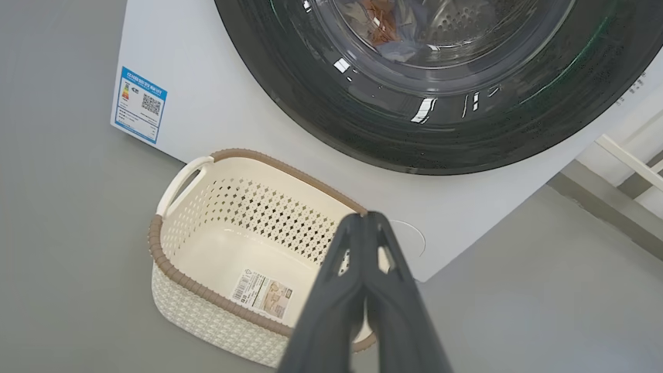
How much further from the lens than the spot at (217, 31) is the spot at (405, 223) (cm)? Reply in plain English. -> I'd say 14 centimetres.
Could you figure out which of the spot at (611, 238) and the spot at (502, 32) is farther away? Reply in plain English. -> The spot at (611, 238), I'd say.
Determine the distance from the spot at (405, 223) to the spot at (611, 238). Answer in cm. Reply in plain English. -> About 117 centimetres apart.
